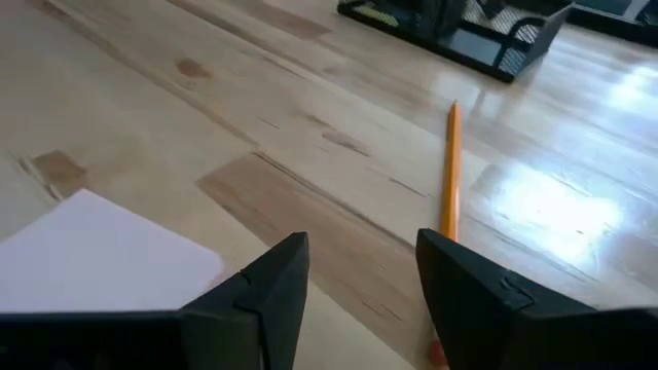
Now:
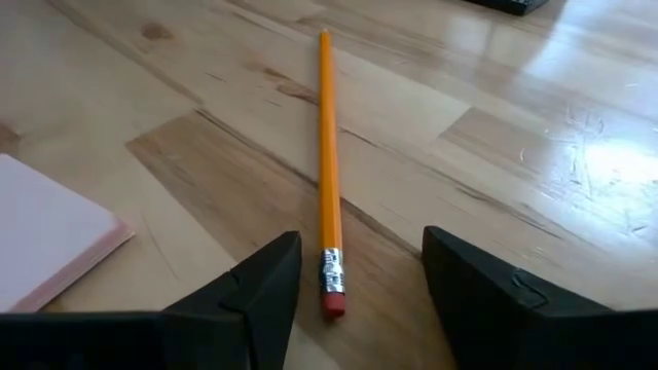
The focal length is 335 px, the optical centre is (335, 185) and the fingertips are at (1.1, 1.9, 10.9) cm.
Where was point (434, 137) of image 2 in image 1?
[466, 189]
